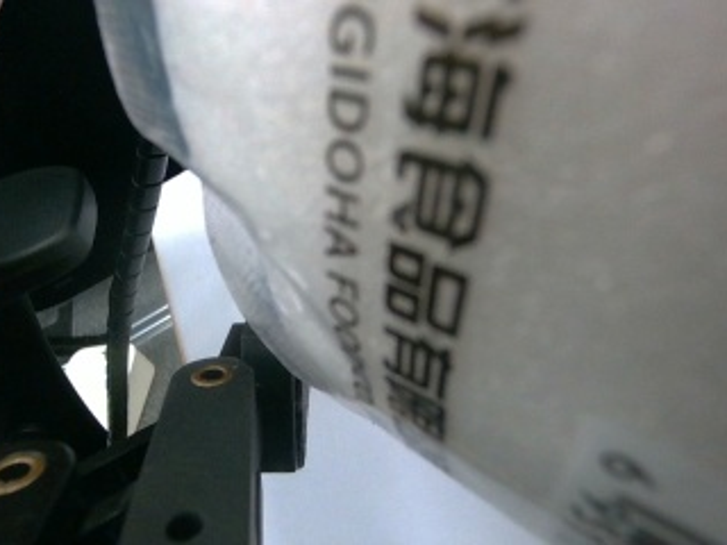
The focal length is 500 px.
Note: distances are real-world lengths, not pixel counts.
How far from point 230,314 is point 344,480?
0.385 ft

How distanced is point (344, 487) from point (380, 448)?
0.068 ft

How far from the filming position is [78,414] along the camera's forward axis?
13.02 inches

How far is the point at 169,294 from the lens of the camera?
0.30 m

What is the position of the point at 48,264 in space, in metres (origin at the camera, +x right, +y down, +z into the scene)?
(-0.141, -0.004, 0.213)

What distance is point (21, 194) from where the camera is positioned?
0.25 m

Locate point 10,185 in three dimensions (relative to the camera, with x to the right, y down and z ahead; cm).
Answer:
(-19.3, -4.8, 25.9)

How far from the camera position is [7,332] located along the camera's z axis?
0.830 feet

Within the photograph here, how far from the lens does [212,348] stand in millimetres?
262

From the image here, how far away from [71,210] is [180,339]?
0.295 ft

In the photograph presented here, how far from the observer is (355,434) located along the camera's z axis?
20.9cm

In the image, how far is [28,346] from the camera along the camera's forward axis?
26.7 centimetres

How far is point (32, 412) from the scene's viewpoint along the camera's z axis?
0.30 metres

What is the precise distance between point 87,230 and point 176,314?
77 mm

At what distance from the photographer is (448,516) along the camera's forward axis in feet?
0.59

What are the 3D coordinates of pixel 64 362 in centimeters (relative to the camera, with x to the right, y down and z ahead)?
(-73.0, 22.0, 116.7)
